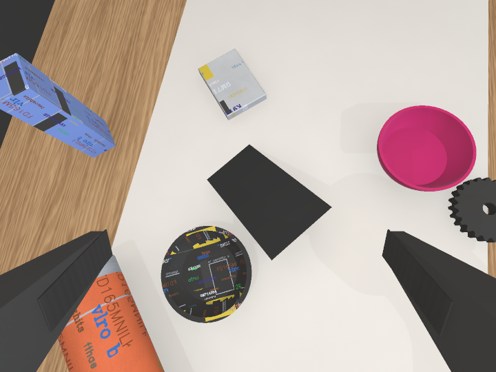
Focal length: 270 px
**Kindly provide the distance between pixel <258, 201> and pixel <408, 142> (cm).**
14

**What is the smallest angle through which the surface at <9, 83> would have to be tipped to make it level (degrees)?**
0

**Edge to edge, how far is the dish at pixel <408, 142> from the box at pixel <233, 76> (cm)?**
10

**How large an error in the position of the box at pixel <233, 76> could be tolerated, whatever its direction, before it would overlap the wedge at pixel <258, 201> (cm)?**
3

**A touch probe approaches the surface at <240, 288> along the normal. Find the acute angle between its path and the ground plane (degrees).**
36

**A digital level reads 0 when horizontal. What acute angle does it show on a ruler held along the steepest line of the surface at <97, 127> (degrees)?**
90

